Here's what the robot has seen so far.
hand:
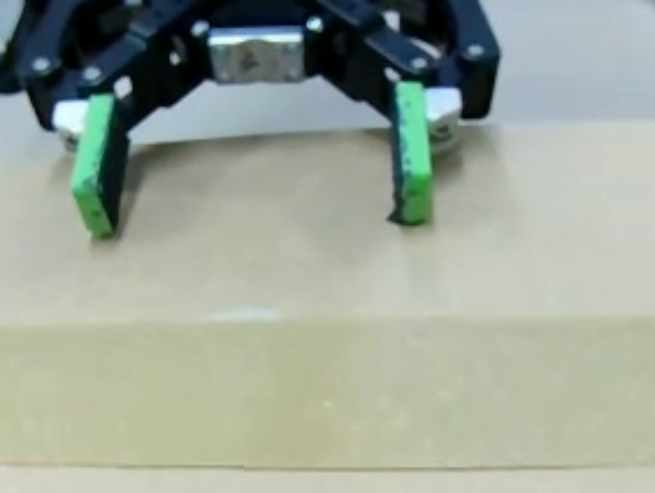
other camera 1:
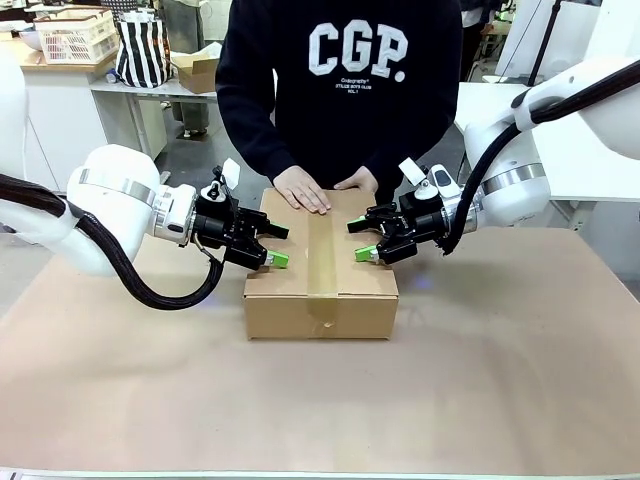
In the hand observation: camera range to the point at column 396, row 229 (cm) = 23.9
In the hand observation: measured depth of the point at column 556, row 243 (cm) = 23.0
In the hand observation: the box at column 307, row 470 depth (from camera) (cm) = 17.2
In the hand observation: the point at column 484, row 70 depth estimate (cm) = 25.4
